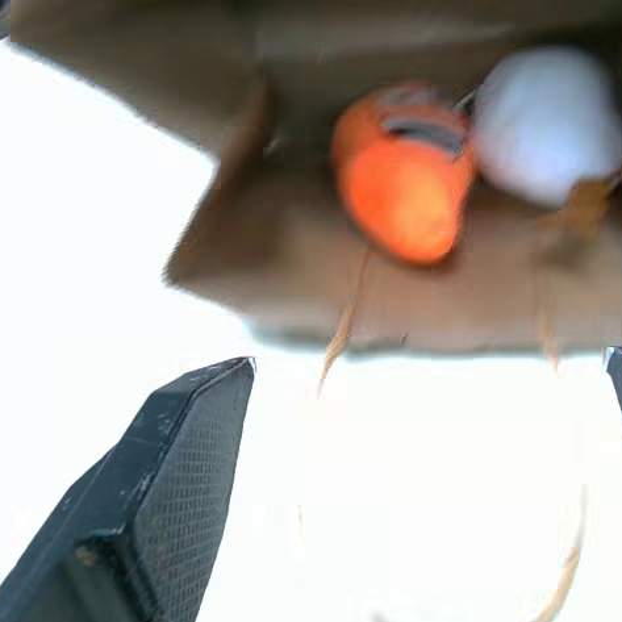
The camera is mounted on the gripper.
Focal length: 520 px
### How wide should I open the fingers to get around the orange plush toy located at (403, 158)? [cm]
approx. 5.6 centimeters

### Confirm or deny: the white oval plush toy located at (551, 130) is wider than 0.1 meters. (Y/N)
N

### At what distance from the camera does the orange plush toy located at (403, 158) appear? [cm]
approx. 20.0 centimeters

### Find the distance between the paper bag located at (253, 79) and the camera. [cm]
approx. 22.3 centimeters

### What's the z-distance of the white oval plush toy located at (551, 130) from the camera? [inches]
approx. 8.1 inches

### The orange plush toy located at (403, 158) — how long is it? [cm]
approx. 7.9 centimeters

